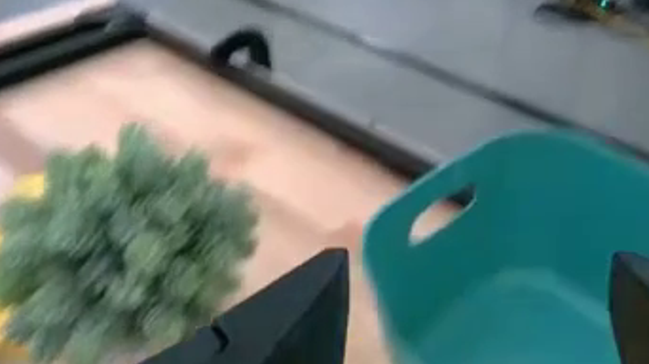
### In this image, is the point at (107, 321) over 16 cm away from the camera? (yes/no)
Yes

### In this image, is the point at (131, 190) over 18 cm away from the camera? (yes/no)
Yes

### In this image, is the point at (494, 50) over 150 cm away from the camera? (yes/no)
Yes

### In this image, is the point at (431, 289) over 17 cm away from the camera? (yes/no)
Yes

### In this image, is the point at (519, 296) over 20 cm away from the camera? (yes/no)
Yes

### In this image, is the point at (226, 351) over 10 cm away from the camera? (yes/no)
No

